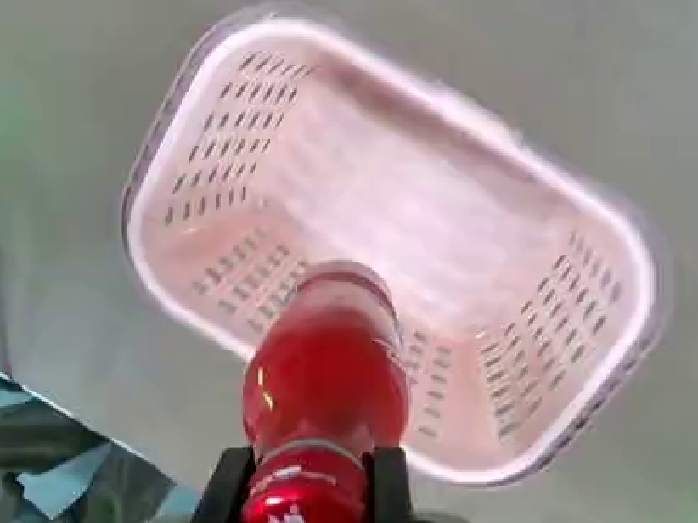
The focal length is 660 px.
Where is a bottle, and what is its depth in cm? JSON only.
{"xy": [326, 384], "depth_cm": 17.0}
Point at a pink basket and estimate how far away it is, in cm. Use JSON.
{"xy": [296, 151], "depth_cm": 53.5}
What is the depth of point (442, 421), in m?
0.467
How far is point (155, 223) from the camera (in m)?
0.411
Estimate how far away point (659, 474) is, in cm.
56.6
